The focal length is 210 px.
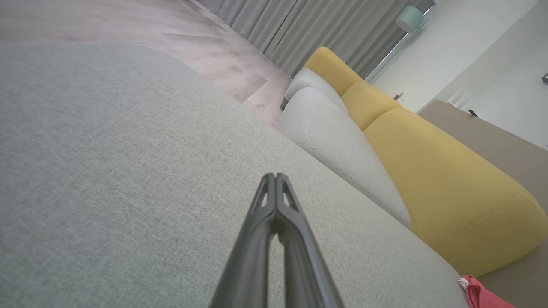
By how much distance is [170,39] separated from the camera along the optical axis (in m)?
1.404

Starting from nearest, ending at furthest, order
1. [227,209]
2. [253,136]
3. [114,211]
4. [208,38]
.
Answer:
[114,211], [227,209], [253,136], [208,38]

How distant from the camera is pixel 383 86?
258.9 cm

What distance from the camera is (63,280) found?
10.7 cm

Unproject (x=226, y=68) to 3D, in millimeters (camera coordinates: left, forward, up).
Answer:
(384, 1689, 764)

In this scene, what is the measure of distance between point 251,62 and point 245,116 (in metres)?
2.253

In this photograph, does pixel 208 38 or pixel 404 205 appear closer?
pixel 404 205

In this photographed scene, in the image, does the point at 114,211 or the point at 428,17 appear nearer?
the point at 114,211

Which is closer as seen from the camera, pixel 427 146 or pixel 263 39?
pixel 427 146

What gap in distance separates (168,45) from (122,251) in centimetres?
153.2

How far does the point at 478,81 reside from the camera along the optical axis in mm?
1531

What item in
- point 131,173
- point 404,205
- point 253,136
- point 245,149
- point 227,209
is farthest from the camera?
point 404,205

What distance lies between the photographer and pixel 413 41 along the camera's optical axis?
8.619 ft

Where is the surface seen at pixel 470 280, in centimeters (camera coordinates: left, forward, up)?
(-46.5, 46.7, -28.0)

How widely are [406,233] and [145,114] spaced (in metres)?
0.571

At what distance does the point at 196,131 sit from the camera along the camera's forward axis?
258mm

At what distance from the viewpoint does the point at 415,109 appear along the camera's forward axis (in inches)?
69.08

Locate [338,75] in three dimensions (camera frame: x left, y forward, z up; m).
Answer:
(-0.803, 2.566, 1.083)

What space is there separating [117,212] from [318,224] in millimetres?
219

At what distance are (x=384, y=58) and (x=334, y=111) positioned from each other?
268.4cm

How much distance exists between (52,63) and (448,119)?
1863 mm

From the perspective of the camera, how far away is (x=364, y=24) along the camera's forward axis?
296.1 cm

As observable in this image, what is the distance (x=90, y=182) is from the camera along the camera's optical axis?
0.485 feet
